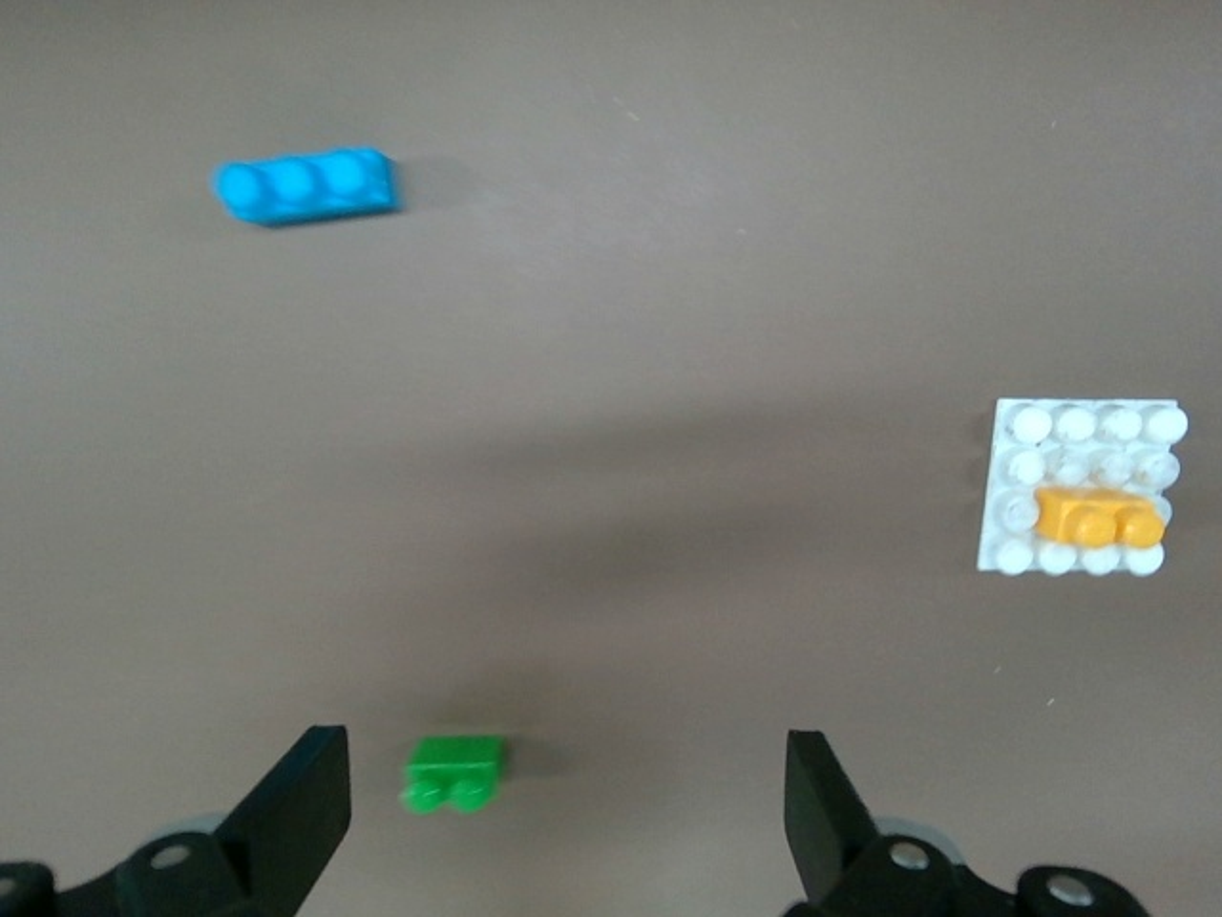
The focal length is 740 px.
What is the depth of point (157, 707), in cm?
56.2
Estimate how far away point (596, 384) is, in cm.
51.1
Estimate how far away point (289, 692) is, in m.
0.56
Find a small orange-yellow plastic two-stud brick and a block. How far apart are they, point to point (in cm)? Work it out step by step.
Small orange-yellow plastic two-stud brick: at (1089, 516), depth ≈ 48.4 cm
Block: at (340, 182), depth ≈ 43.9 cm
Gap across the image ≈ 51.7 cm
Depth gap = 48.4 − 43.9 = 4.5 cm
Distance = √(gap across the image² + depth gap²) = √(51.7² + 4.5²) = 51.9 cm
